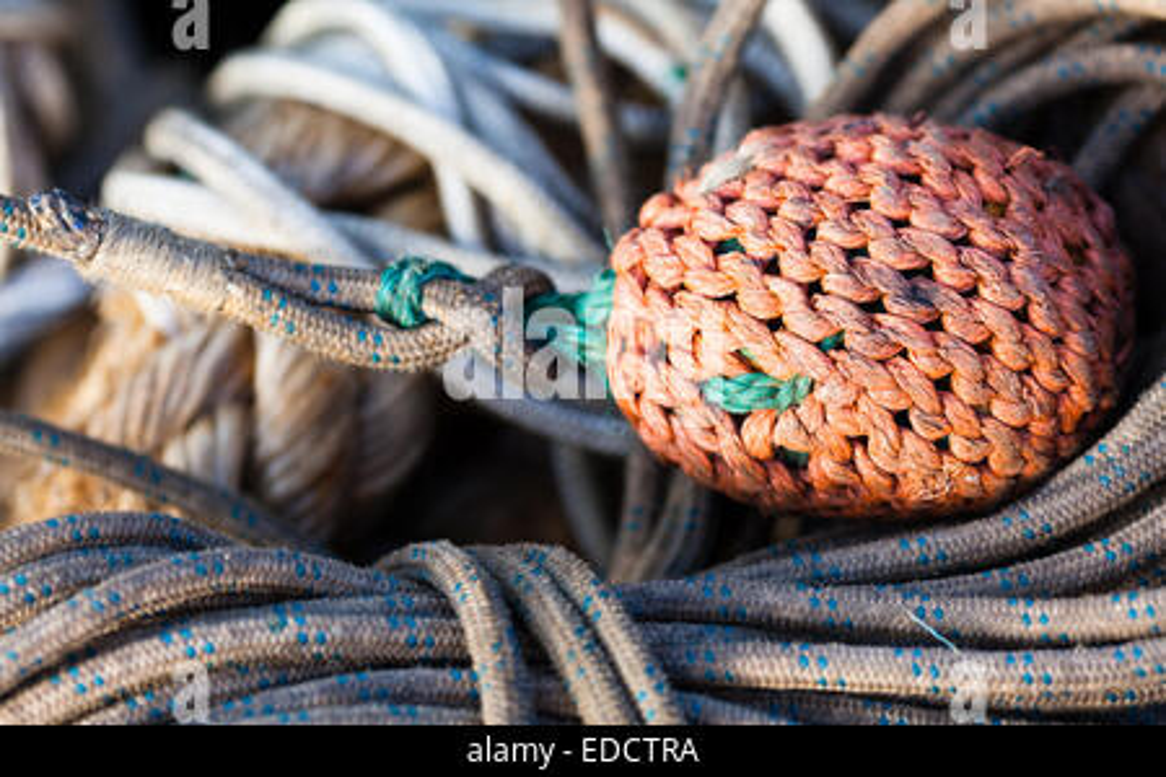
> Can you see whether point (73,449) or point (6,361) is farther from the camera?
point (6,361)
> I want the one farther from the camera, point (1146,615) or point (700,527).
point (700,527)
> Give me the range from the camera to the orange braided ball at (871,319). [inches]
18.1
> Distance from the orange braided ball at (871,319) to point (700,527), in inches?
3.7
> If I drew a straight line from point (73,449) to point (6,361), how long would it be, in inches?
4.8
